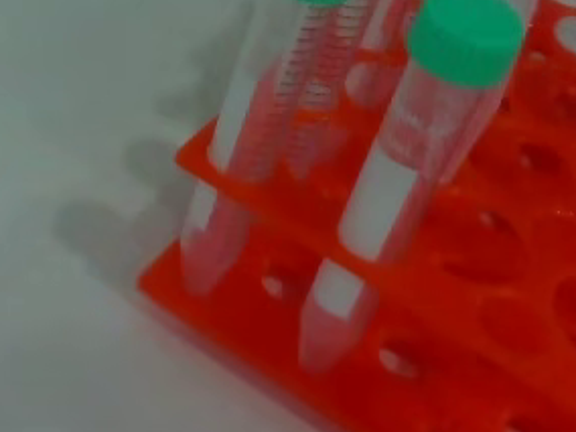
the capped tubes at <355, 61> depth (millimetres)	335
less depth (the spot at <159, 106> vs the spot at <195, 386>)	spot at <195, 386>
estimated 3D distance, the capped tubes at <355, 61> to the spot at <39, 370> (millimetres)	117
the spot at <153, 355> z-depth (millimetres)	311
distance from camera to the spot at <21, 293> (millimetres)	312
